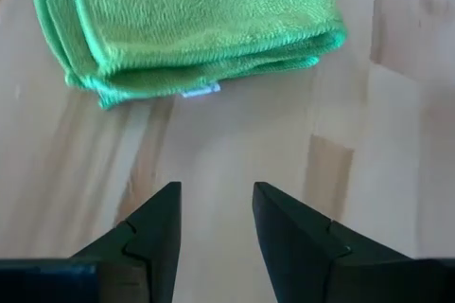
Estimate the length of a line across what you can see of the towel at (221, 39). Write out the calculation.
Physical size ≈ 15.3 cm
Edges: (45, 39), (344, 39)
Size in the image = 344 - 45 = 299 px
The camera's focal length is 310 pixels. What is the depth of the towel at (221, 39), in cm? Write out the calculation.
Depth = focal length · physical size / size in the image = 310 · 15.3 / 299 = 15.9 cm
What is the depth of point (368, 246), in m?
0.062
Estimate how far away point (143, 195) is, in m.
0.145
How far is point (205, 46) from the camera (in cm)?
14.4
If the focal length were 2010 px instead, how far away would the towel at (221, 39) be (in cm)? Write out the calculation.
Depth = focal length · physical size / size in the image = 2010 · 15.3 / 299 = 102.9 cm
